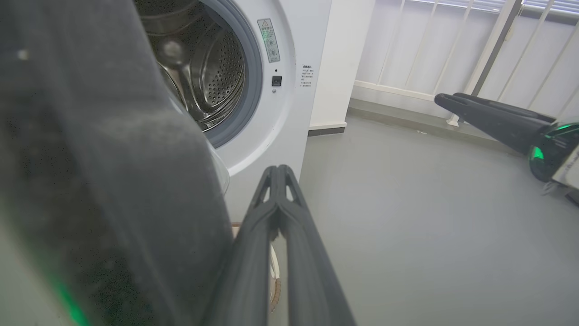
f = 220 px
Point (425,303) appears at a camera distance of 0.58 m.
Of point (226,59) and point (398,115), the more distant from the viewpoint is point (398,115).
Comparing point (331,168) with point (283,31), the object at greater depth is point (331,168).
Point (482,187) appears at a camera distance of 1.10 m.
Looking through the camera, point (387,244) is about 0.75 m away.
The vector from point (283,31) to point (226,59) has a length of 0.44 m.
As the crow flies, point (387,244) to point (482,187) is 0.76 m.
